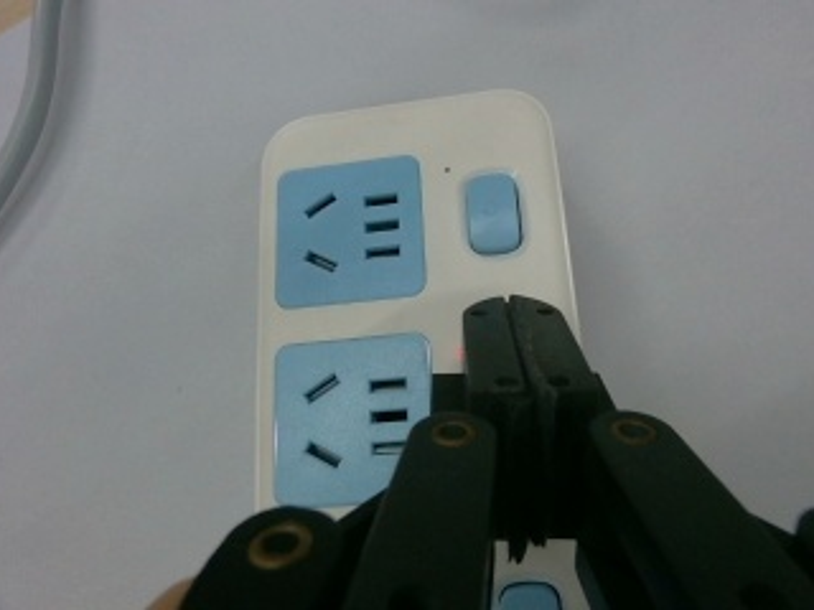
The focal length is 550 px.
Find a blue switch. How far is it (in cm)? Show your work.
Pixel: (494, 224)
Endpoints: (493, 174), (493, 255)
Size in the image = 255 - 174 = 81 px
Physical size ≈ 1.9 cm
Depth = focal length × physical size / size in the image = 550 × 1.9 / 81 = 12.9 cm
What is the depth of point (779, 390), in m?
0.134
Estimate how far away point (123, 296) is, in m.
0.162
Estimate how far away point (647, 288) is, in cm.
14.4
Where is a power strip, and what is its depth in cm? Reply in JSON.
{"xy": [413, 204], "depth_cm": 12.5}
